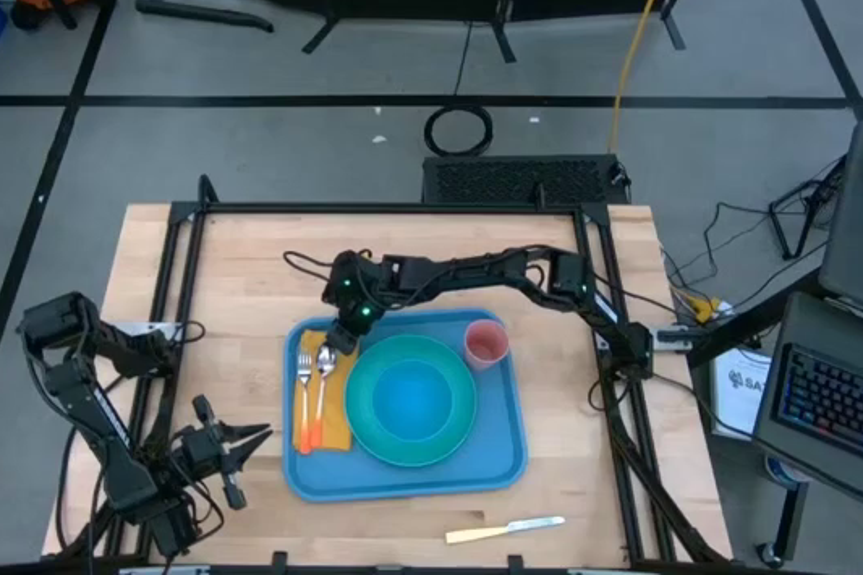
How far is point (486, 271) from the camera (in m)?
0.778
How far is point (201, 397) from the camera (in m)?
0.808
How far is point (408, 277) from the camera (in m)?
0.856
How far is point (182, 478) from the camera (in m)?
0.755
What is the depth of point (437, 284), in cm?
83.1
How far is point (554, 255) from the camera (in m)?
0.782
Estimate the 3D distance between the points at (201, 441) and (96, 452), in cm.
13.2
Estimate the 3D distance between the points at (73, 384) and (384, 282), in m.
0.470
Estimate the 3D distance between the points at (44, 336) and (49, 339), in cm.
0.7
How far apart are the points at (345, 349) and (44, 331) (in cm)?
44.4
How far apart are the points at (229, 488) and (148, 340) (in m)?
0.314
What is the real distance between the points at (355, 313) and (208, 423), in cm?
30.9
